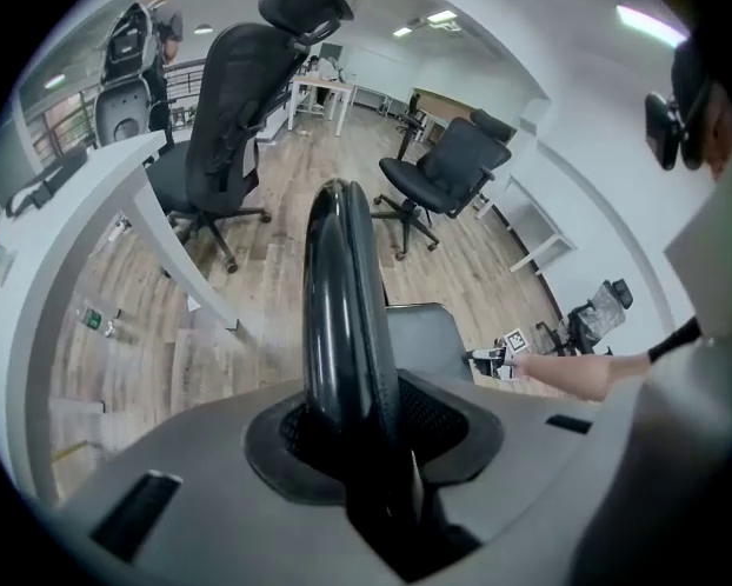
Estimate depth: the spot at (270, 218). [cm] 99 centimeters from the camera.
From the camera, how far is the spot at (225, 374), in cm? About 59 centimeters.
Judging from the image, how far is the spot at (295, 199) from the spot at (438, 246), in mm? It comes to 1208 millimeters.
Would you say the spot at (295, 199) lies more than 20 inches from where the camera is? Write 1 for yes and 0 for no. 1
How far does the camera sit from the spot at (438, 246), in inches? I'd say 57 inches.
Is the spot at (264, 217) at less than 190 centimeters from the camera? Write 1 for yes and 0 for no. 1
